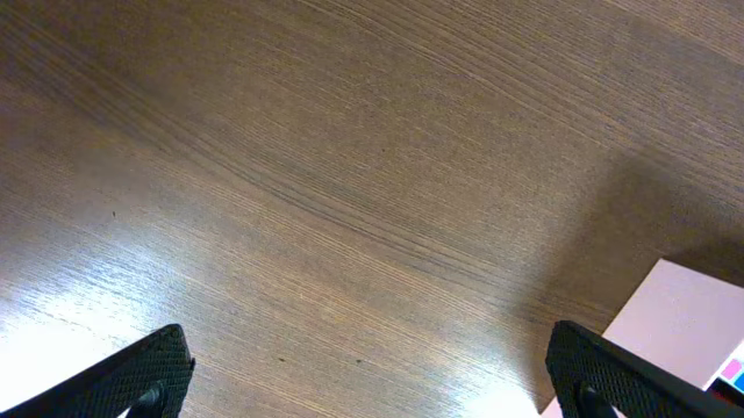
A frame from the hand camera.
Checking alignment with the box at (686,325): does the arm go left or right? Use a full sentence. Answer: From the hand's current position, the box at (686,325) is to the right.
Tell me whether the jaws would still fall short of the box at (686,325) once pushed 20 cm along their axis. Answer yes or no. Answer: no
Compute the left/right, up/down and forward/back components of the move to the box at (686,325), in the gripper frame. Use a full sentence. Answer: In the tool frame, the offset from the fingertips to the box at (686,325) is 23.3 cm right, 12.7 cm down and 14.1 cm forward.
